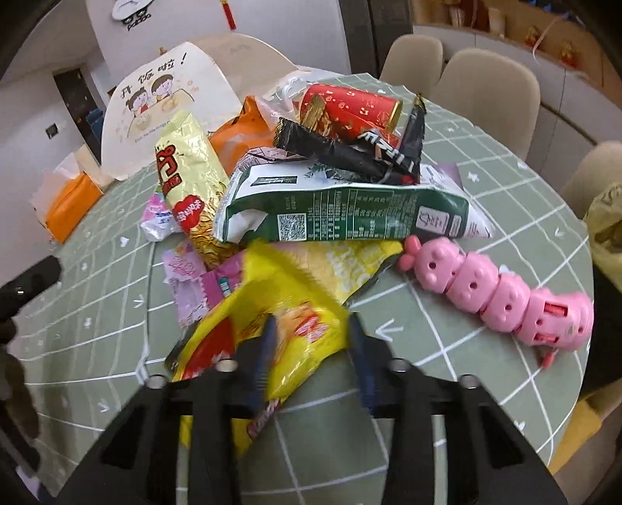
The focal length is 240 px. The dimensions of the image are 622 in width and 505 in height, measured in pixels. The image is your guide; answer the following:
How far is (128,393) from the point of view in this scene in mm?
122

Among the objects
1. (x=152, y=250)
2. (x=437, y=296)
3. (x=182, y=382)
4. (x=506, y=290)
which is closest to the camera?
(x=182, y=382)

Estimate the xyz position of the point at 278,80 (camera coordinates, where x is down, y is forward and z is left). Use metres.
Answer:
(-0.495, 0.518, 0.091)

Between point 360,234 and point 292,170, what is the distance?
56mm

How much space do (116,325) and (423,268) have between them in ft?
0.837

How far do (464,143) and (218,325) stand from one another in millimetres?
311

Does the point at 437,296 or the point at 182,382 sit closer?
the point at 182,382

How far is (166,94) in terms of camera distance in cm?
33.7

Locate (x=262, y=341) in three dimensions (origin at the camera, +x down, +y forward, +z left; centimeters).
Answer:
(3.3, 9.3, 2.0)

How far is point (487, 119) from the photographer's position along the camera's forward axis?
0.534 metres

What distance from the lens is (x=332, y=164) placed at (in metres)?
0.128

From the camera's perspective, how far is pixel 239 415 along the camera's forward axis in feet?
0.204

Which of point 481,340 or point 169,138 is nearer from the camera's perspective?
point 481,340

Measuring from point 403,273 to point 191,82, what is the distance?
51.5 cm

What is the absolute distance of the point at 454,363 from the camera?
108 mm

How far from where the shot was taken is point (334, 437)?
10.0cm

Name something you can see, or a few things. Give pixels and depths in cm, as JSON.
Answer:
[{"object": "black wrapper", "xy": [350, 152], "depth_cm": 12.5}, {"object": "red packet", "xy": [350, 109], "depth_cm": 17.1}, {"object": "gold bag", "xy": [191, 179], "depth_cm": 14.7}, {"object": "pink caterpillar toy", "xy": [502, 295], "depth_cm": 9.9}, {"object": "green bag", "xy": [350, 218], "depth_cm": 12.9}, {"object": "crumpled yellow snack bag", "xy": [296, 295], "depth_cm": 11.6}]

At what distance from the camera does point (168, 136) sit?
148 mm
